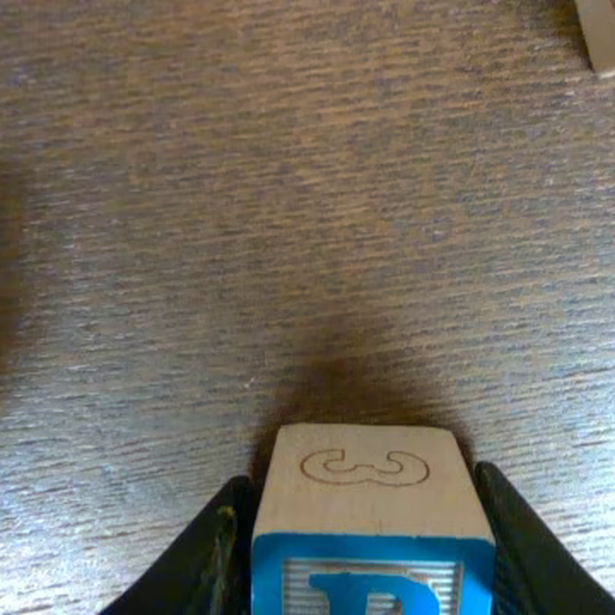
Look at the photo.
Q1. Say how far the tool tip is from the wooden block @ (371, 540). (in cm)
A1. 2.5

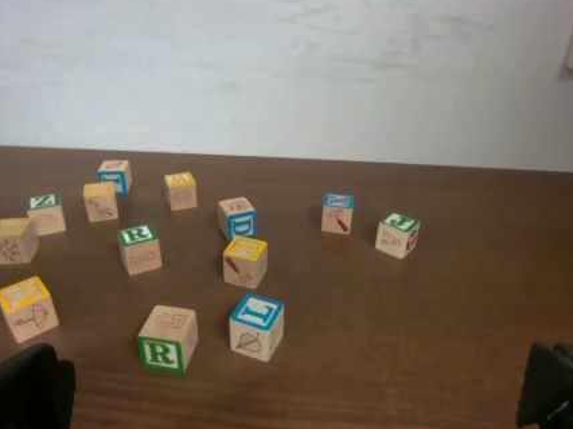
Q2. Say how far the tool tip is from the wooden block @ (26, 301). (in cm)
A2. 28.1

